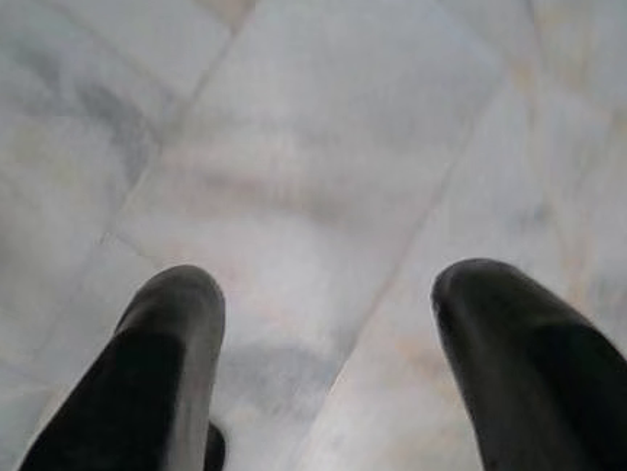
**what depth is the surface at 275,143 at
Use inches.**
27.6

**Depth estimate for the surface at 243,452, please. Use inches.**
24.7

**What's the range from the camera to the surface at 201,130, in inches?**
27.4

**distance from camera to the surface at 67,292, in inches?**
25.5

